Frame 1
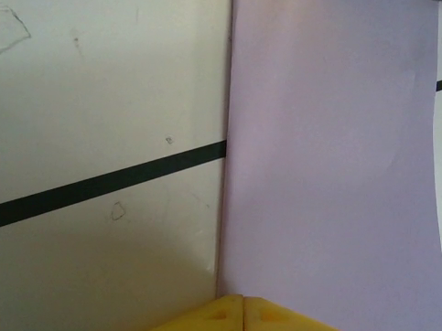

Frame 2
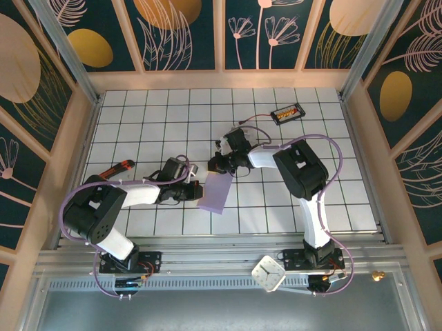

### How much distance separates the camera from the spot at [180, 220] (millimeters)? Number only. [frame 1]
84

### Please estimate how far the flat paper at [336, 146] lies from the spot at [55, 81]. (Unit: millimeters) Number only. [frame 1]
80

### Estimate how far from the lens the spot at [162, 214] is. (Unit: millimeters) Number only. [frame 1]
81

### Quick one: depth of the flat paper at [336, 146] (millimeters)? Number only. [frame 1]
113

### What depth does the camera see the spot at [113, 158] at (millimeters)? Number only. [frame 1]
75

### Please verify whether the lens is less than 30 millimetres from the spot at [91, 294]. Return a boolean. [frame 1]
False

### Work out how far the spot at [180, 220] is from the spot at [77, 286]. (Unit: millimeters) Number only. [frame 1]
26

